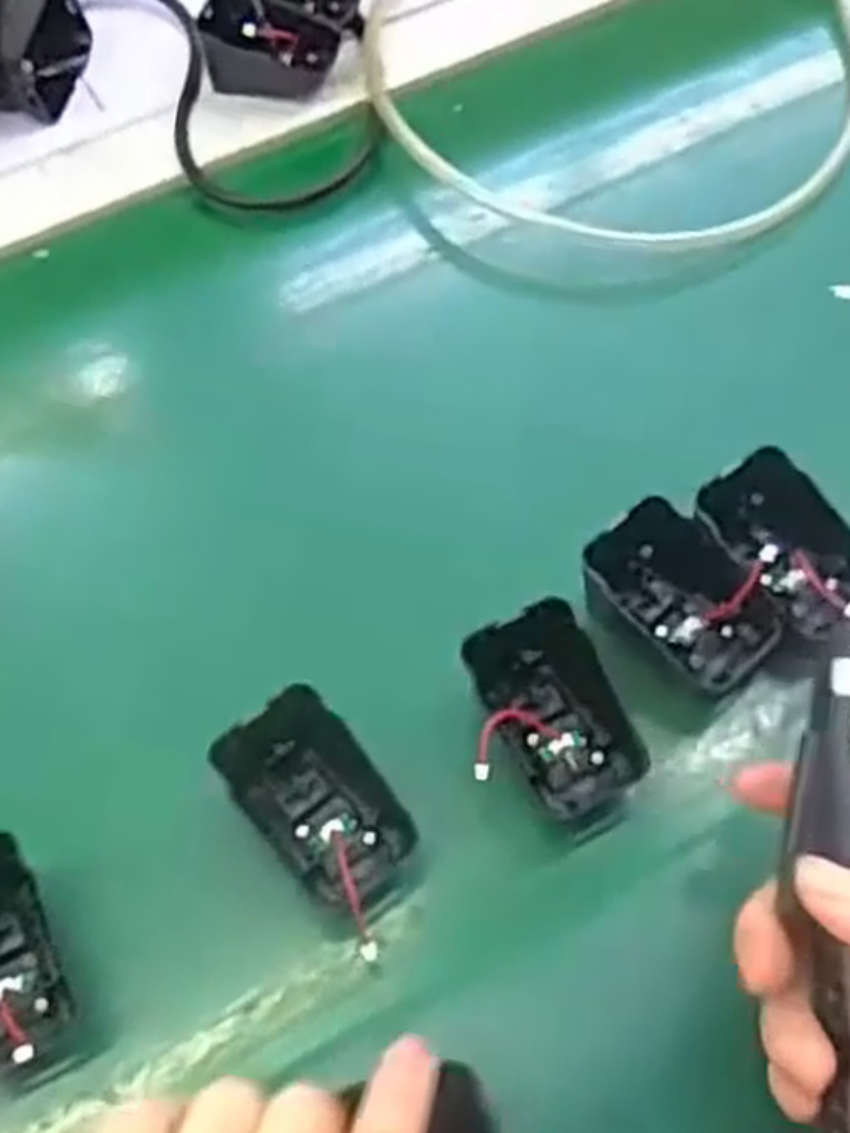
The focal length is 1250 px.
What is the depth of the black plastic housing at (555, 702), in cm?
43.4
